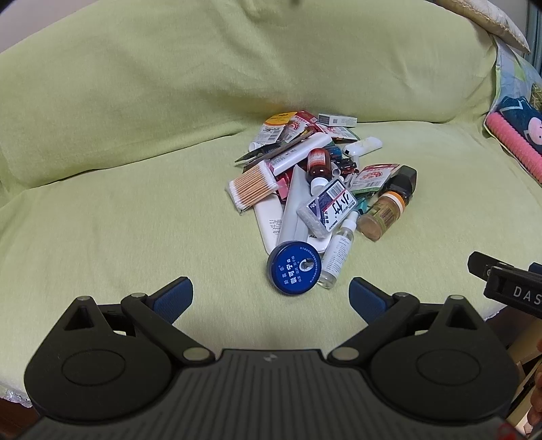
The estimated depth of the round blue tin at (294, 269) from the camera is 31 centimeters.
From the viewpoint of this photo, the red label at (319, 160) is 43 centimeters away.
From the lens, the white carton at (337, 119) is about 58 centimeters away.
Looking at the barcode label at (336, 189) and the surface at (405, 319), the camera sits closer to the surface at (405, 319).
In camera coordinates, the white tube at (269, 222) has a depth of 39 centimeters.
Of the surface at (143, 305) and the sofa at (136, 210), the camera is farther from the sofa at (136, 210).
